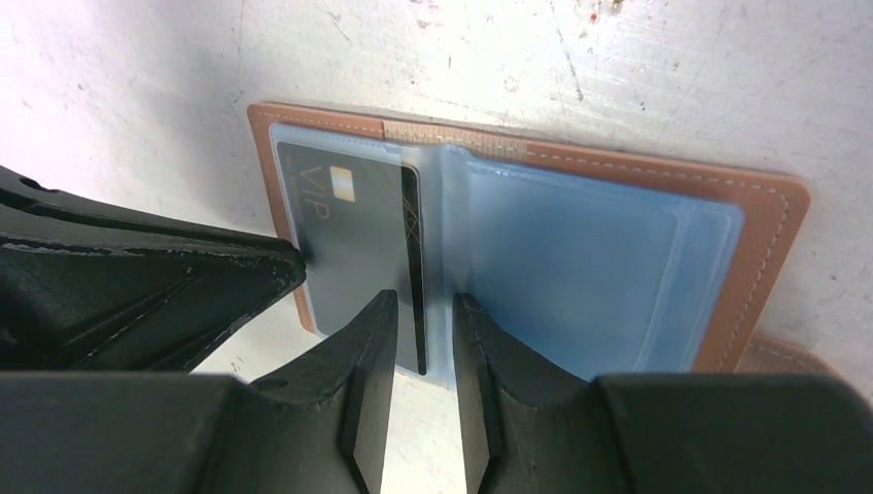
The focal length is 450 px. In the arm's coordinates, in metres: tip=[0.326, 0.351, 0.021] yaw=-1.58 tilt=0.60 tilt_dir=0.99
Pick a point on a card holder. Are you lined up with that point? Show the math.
Card holder: pixel (589, 259)
Spot straight below the gripper: (426, 298)
Offset right in the image: about 0.048 m
Offset up in the image: about 0.031 m
Image right, in the arm's axes = (cos(yaw), sin(yaw)) = (cos(-1.58), sin(-1.58)) = (-0.009, -1.000)
Image up, in the arm's axes = (-sin(yaw), cos(yaw)) = (1.000, -0.009)
Move = offset right * image right + offset up * image up = 0.048 * (-0.009, -1.000) + 0.031 * (1.000, -0.009) = (0.031, -0.048) m
Goal = tip + move = (0.326, 0.351) + (0.031, -0.048) = (0.357, 0.303) m
Distance to move = sqrt(0.031^2 + (-0.048)^2) = 0.057 m
Lined up (within 0.02 m)? 0.057 >= 0.02, so no
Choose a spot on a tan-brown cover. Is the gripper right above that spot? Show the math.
Tan-brown cover: pixel (771, 196)
Spot straight below the gripper: (426, 298)
Offset right in the image: about 0.079 m
Offset up in the image: about 0.056 m
Image right, in the arm's axes = (cos(yaw), sin(yaw)) = (cos(-1.58), sin(-1.58)) = (-0.009, -1.000)
Image up, in the arm's axes = (-sin(yaw), cos(yaw)) = (1.000, -0.009)
Move = offset right * image right + offset up * image up = 0.079 * (-0.009, -1.000) + 0.056 * (1.000, -0.009) = (0.055, -0.080) m
Goal = tip + move = (0.326, 0.351) + (0.055, -0.080) = (0.381, 0.271) m
Distance to move = sqrt(0.055^2 + (-0.080)^2) = 0.097 m
Lined up (within 0.02 m)? 0.097 >= 0.02, so no
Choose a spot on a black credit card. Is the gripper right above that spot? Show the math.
Black credit card: pixel (353, 195)
Spot straight below the gripper: (426, 298)
Offset right in the image: about -0.027 m
Offset up in the image: about 0.032 m
Image right, in the arm's axes = (cos(yaw), sin(yaw)) = (cos(-1.58), sin(-1.58)) = (-0.009, -1.000)
Image up, in the arm's axes = (-sin(yaw), cos(yaw)) = (1.000, -0.009)
Move = offset right * image right + offset up * image up = -0.027 * (-0.009, -1.000) + 0.032 * (1.000, -0.009) = (0.032, 0.027) m
Goal = tip + move = (0.326, 0.351) + (0.032, 0.027) = (0.358, 0.378) m
Distance to move = sqrt(0.032^2 + 0.027^2) = 0.042 m
Lined up (within 0.02 m)? 0.042 >= 0.02, so no
